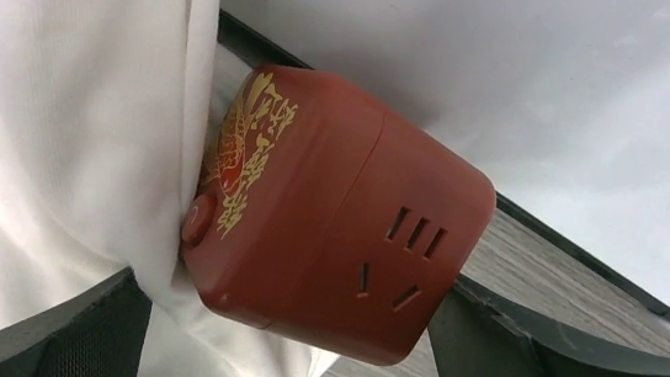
> To slide the white t-shirt @ column 43, row 122 toward the centre of the photo, which side of it should I push, right or left?
Left.
> If this photo were rotated a quarter turn anticlockwise, which part would the white t-shirt @ column 43, row 122 end up in, bottom or top?
Bottom.
